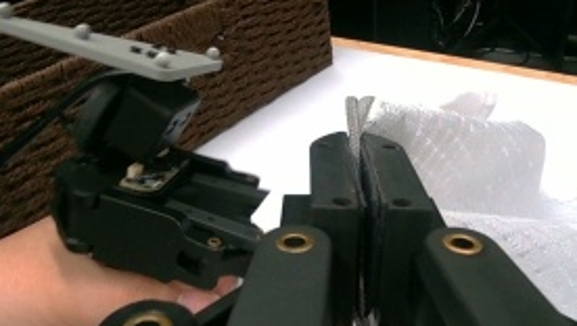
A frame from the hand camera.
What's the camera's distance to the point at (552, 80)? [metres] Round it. Its depth is about 0.41 metres.
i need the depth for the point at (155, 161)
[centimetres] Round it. The depth is 21 centimetres.
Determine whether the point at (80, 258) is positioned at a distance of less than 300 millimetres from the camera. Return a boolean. True
